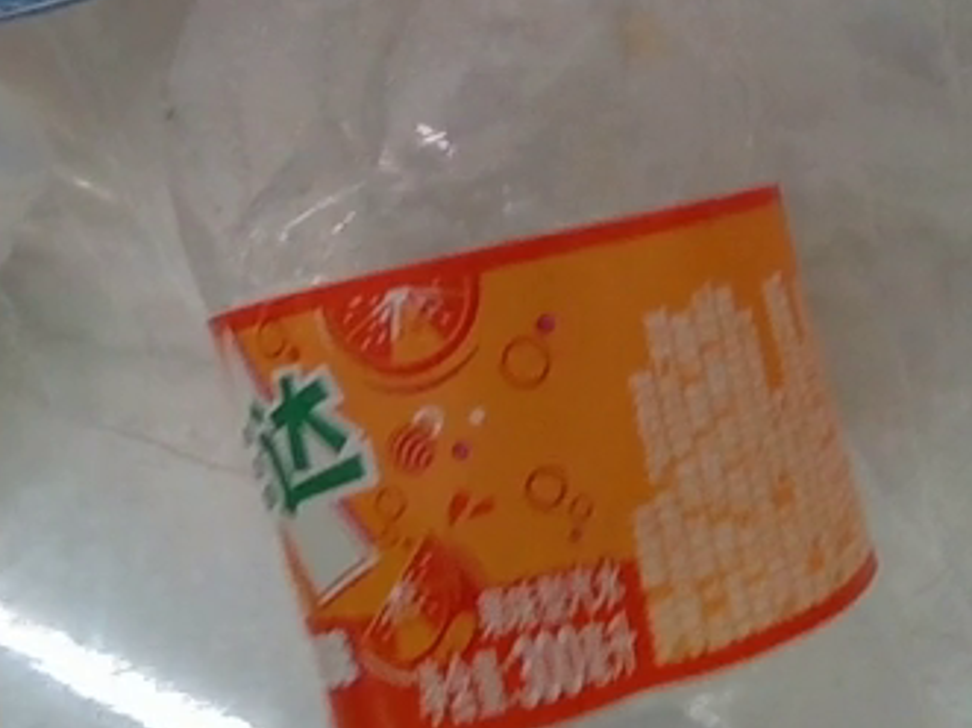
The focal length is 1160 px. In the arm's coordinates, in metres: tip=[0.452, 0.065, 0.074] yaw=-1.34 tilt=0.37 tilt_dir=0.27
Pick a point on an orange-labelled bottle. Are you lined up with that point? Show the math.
Orange-labelled bottle: pixel (535, 432)
Going straight down, the gripper lands at: (525, 639)
Error right in the picture ≈ 0.002 m
Error up in the picture ≈ 0.017 m
Picture right, in the arm's axes = (cos(yaw), sin(yaw)) = (cos(-1.34), sin(-1.34)) = (0.229, -0.973)
Picture up, in the arm's axes = (-sin(yaw), cos(yaw)) = (0.973, 0.229)
Move = error right × picture right + error up × picture up = 0.002 × (0.229, -0.973) + 0.017 × (0.973, 0.229) = (0.017, 0.002) m
New position = tip + move = (0.452, 0.065) + (0.017, 0.002) = (0.469, 0.067) m
Distance to move = √(0.017² + 0.002²) = 0.017 m
Lined up (within 0.02 m)? 0.017 < 0.02, so yes
